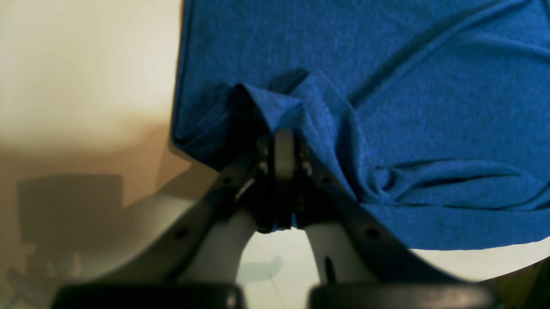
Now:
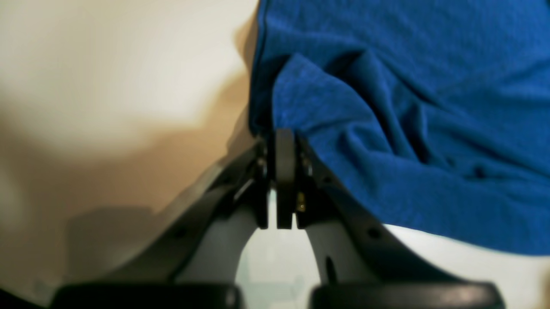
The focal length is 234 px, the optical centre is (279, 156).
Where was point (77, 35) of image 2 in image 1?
out of view
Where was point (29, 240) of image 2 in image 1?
out of view
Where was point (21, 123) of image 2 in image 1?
out of view
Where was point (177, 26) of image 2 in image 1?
out of view
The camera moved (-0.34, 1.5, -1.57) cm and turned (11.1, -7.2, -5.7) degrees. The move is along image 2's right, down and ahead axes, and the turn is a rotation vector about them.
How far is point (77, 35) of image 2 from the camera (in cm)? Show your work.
Match in image 1: out of view, so can't triangulate
Depth by eye ~ 14.4 cm
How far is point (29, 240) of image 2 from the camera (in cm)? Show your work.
Match in image 1: out of view, so can't triangulate
Depth by eye ~ 13.9 cm
